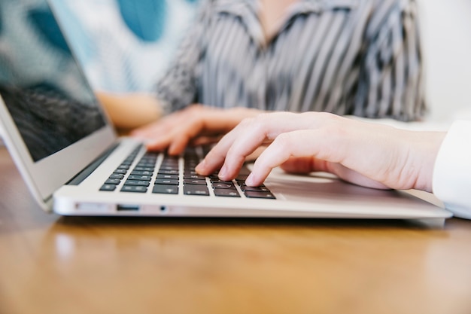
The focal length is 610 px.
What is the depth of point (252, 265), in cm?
29.9
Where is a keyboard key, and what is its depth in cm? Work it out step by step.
Position in the image: (259, 195)
Edge pixels: (244, 193), (275, 197)
Apparent span = sqrt((275 - 244)^2 + (197 - 193)^2) = 31 px
Real span ≈ 1.9 cm
Distance from the camera = focal length * real span / apparent span = 610 * 1.9 / 31 = 37.4 cm
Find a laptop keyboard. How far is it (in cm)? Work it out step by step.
Position in the image: (177, 178)
Edge pixels: (115, 170), (271, 193)
Apparent span = sqrt((271 - 115)^2 + (193 - 170)^2) = 158 px
Real span ≈ 10.1 cm
Distance from the camera = focal length * real span / apparent span = 610 * 10.1 / 158 = 39.0 cm
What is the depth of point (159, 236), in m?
0.323
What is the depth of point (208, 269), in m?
0.294
